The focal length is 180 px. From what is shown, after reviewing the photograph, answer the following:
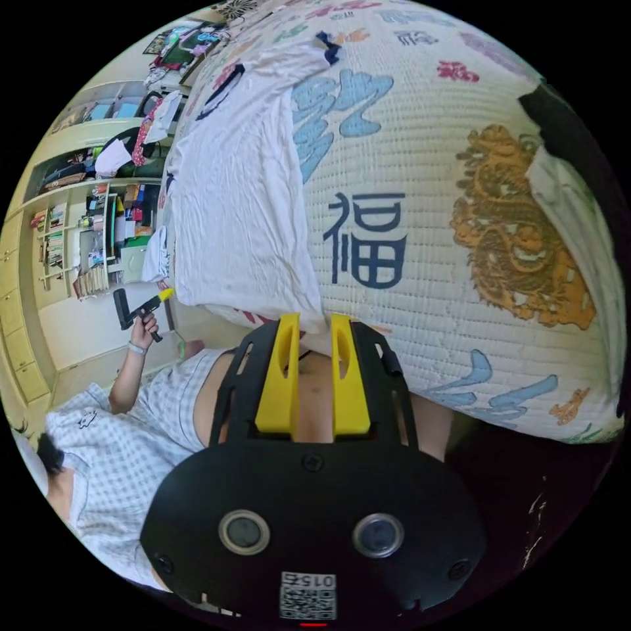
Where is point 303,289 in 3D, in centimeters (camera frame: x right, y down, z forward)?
(-1.5, -3.7, 21.5)

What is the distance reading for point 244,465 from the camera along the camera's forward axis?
1.66 inches

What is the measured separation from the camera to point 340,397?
0.225ft

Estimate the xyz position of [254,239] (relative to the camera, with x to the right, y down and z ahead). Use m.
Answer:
(-0.089, -0.115, 0.241)

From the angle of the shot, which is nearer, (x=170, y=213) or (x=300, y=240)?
(x=300, y=240)

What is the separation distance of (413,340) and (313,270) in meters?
0.13

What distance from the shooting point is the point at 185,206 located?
0.38 meters

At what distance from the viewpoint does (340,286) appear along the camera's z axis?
0.615 ft

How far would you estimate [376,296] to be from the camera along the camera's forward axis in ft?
0.55

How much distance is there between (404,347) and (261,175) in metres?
0.28

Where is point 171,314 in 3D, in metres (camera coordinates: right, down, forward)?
(-2.485, -0.102, 2.600)

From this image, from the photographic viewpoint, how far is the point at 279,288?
0.24 metres

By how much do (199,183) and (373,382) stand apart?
0.52 metres

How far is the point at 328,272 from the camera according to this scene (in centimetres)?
19.1

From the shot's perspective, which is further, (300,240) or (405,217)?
(300,240)

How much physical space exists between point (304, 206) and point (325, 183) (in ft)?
0.12

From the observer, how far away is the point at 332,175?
0.513 feet

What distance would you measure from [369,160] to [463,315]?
0.540ft

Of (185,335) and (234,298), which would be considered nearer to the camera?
(234,298)

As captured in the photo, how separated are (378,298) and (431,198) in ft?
0.33

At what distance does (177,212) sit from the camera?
0.42 metres

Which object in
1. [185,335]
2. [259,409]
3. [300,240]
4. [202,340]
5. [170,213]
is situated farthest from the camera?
[185,335]

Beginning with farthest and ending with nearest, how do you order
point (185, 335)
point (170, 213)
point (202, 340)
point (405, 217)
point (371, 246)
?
1. point (185, 335)
2. point (202, 340)
3. point (170, 213)
4. point (371, 246)
5. point (405, 217)
